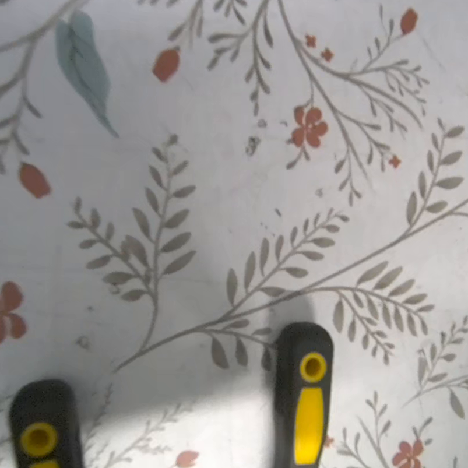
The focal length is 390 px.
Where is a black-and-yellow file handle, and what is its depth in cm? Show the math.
Position in the image: (303, 363)
Edges: (275, 429), (324, 432)
Size in the image = sqrt((324 - 275)^2 + (432 - 429)^2) = 49 px
Physical size: about 1.4 cm
Depth = focal length * physical size / size in the image = 390 * 1.4 / 49 = 11.1 cm
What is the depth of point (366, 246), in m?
0.130
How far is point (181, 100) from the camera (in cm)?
11.7
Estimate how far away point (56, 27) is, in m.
0.109
